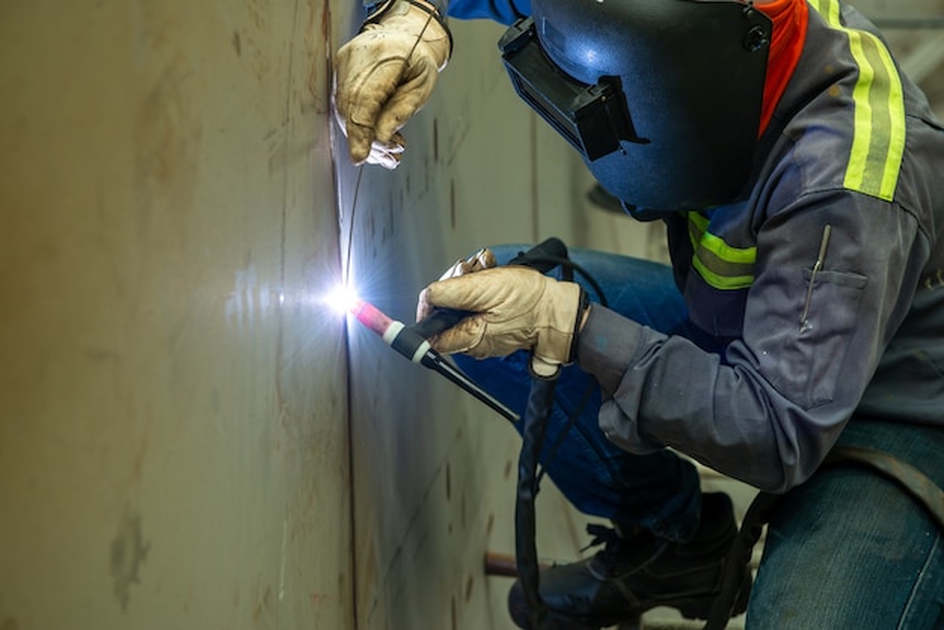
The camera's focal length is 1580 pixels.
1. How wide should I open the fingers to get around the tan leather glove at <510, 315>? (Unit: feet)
0.3 feet
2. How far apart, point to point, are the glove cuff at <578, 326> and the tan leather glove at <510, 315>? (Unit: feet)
0.3 feet
